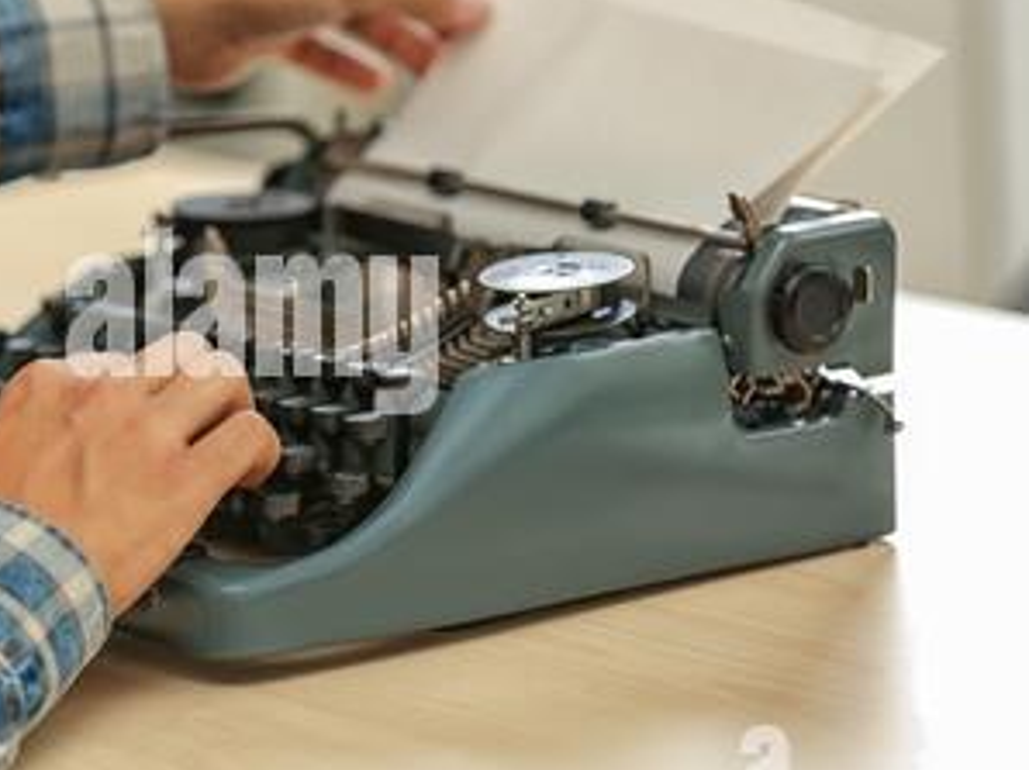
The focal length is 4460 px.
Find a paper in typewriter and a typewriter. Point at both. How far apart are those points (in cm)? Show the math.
Paper in typewriter: at (650, 88), depth ≈ 162.8 cm
Typewriter: at (505, 398), depth ≈ 148.9 cm
Offset in the image plane ≈ 12.8 cm
Depth offset = 162.8 − 148.9 = 13.9 cm
Distance = √(offset in the image plane² + depth offset²) = √(12.8² + 13.9²) = 18.9 cm
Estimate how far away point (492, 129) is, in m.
1.693
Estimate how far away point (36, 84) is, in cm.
175.3
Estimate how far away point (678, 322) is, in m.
1.544
